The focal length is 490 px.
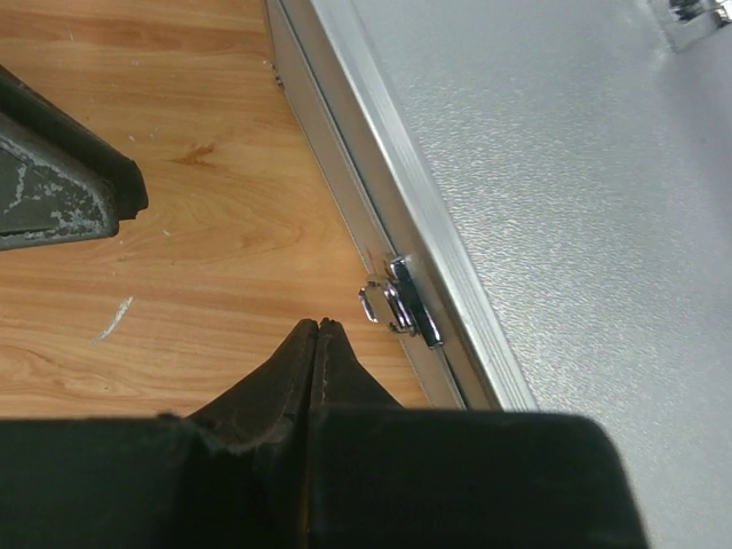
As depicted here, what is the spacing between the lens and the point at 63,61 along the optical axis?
0.819 ft

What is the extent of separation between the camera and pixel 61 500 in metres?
0.030

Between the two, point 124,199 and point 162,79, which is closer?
point 124,199

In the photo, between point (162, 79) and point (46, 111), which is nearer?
point (46, 111)

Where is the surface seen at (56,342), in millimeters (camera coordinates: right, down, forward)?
(-168, 37, 254)

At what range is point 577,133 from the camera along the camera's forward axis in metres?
0.114

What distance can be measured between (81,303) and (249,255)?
95mm

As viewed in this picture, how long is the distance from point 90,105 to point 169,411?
0.560 feet

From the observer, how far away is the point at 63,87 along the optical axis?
0.250 metres

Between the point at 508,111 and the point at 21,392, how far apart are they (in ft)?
0.918

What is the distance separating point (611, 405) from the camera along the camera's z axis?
0.117m

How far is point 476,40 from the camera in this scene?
4.38 inches

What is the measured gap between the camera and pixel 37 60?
0.814ft

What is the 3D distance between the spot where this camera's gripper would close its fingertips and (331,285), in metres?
0.122

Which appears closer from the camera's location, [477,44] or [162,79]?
[477,44]

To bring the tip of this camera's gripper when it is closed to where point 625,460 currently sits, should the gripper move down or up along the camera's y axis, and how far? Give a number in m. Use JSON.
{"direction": "down", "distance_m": 0.026}

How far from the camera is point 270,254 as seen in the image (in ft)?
0.871

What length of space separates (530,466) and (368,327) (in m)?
0.241

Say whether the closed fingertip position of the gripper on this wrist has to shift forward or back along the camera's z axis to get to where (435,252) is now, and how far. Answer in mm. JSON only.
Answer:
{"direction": "back", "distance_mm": 37}

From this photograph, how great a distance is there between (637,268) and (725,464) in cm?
5.1

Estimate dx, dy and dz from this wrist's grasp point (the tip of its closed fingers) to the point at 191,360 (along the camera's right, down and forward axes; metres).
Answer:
(-0.080, 0.030, 0.114)

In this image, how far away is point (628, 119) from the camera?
0.379ft

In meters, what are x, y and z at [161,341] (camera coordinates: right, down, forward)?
(-0.112, 0.037, 0.261)

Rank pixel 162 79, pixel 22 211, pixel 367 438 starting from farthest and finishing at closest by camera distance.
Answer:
pixel 162 79 → pixel 22 211 → pixel 367 438

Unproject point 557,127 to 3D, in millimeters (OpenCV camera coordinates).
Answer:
(43, -33, 114)

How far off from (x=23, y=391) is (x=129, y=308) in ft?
0.242

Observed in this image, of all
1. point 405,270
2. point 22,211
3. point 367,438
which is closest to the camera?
point 367,438
